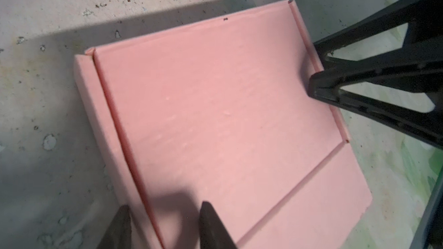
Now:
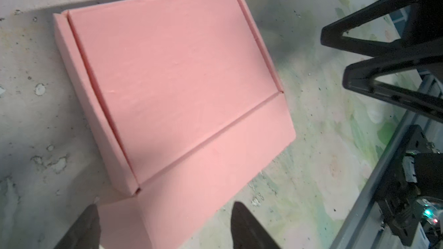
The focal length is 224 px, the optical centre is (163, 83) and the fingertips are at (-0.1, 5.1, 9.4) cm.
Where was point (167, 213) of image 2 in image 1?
out of view
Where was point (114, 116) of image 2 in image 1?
[151, 197]
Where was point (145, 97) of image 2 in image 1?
[191, 166]
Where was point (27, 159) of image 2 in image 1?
[33, 239]
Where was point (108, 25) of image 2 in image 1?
[144, 66]
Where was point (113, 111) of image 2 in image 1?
[151, 190]
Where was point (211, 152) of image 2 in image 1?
[271, 233]
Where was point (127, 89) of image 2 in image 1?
[169, 157]
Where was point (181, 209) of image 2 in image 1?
out of view
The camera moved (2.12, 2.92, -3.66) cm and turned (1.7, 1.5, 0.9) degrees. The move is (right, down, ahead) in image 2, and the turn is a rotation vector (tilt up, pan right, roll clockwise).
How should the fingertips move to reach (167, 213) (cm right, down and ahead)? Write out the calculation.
Match in image 1: out of view, so can't triangulate
Depth by eye ≈ 12.6 cm
Right of the camera ≈ 0.2 cm
Down from the camera ≈ 6.8 cm
From the fingertips = (right, down, depth) − fingertips = (0.2, 6.8, 12.6) − (-0.1, 5.1, 9.4) = (0.3, 1.7, 3.2) cm
Between the fingers? no
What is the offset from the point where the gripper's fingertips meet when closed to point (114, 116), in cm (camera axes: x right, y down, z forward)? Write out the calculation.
Match in image 1: (151, 197)
Lens distortion: small
Corrected for the turn = (151, 197) rotated by (-1.7, -1.5, -0.9) degrees = (147, 206)
Parallax in y = 206 − 116 = 90 px
Pixels from centre = 206 − 83 = 123 px
Depth = (focal length × move down − pixels from centre × move ahead) ÷ parallax = (224 × 2.92 − 123 × (-3.66)) ÷ 90 = (654.08 − (-450.18)) ÷ 90 = 1104.26 ÷ 90 = 12.3 cm
Right of the camera = (x − centre x) × depth ÷ focal length = (114 − 163) × 12.3 ÷ 224 = -2.7 cm
Down from the camera = (y − centre y) × depth ÷ focal length = (116 − 83) × 12.3 ÷ 224 = 1.8 cm
From the fingertips = (right, down, depth) − fingertips = (-2.7, 1.8, 12.3) − (-0.1, 5.1, 9.4) = (-2.6, -3.3, 2.9) cm
Between the fingers? no
